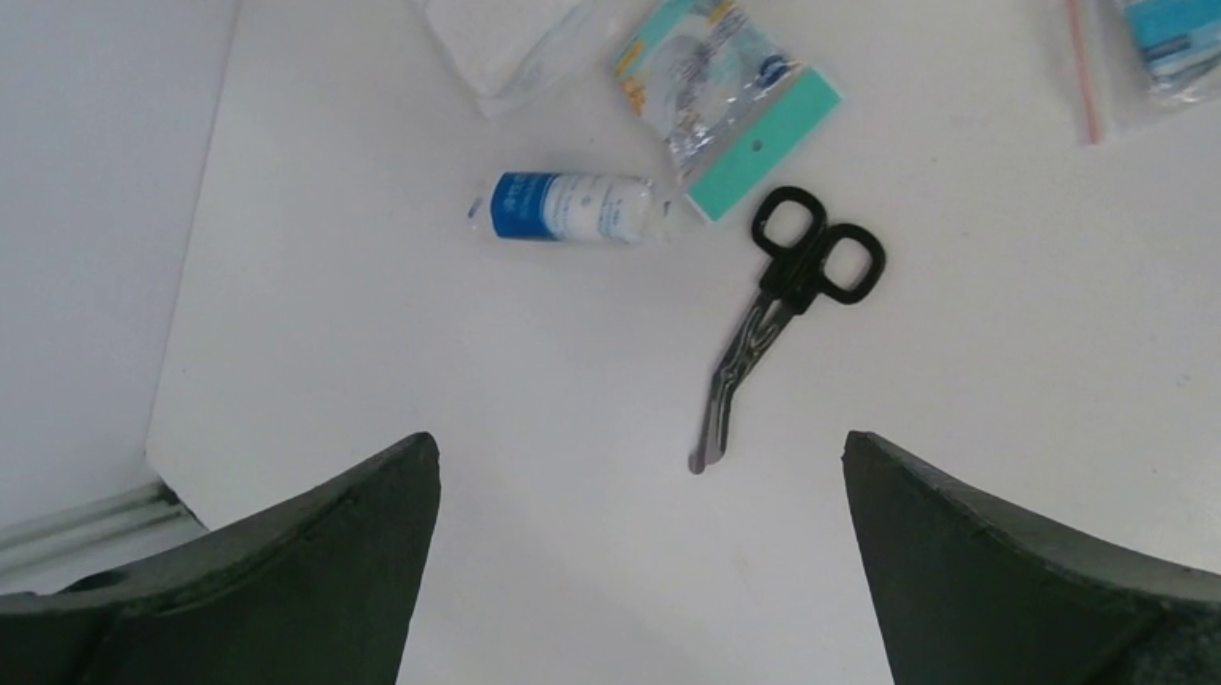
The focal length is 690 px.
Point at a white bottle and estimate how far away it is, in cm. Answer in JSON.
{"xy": [544, 206], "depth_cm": 33.4}
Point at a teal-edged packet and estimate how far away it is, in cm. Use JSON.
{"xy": [723, 91], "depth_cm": 29.9}
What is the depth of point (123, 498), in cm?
60.7
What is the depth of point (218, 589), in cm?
7.3
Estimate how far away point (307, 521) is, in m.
0.095
